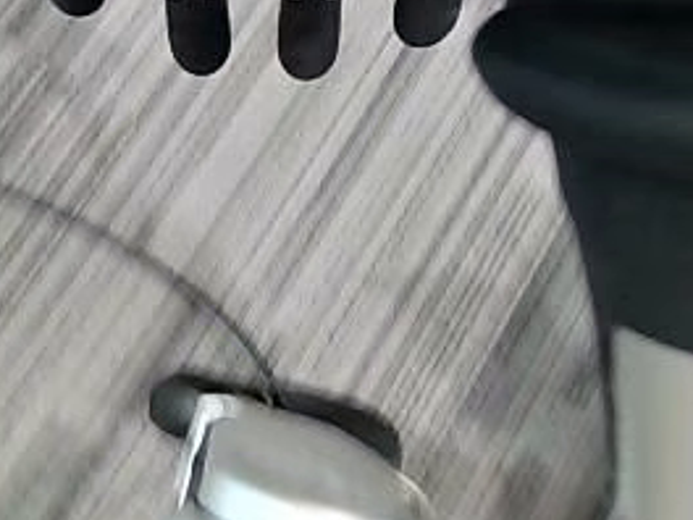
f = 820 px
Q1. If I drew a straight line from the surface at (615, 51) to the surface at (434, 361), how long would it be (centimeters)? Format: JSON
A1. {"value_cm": 56.8}

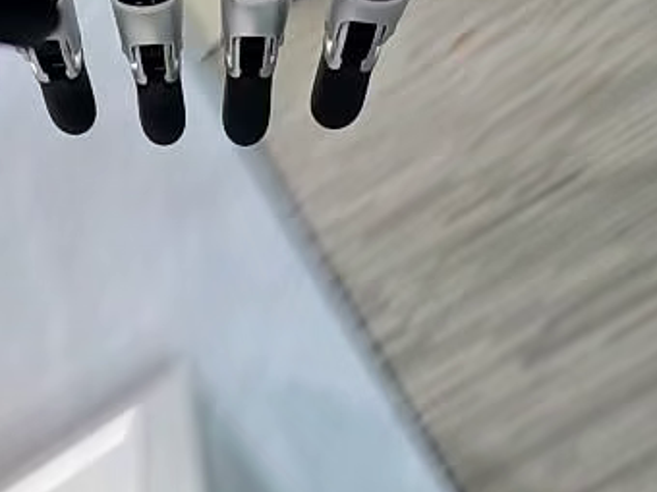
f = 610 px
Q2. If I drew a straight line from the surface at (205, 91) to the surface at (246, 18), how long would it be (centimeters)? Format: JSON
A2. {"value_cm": 32.8}

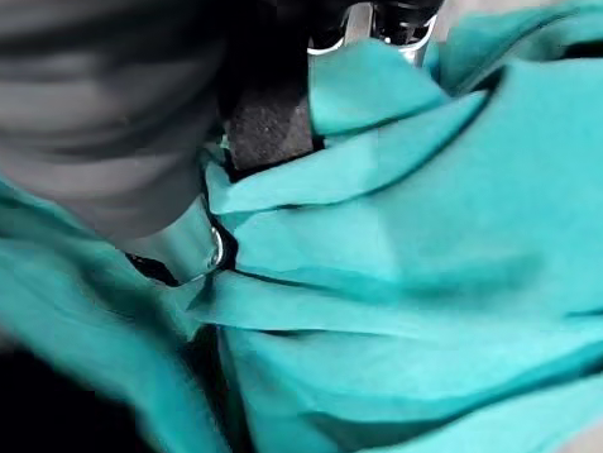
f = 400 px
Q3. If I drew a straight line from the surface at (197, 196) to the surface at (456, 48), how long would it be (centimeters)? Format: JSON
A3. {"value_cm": 7.3}

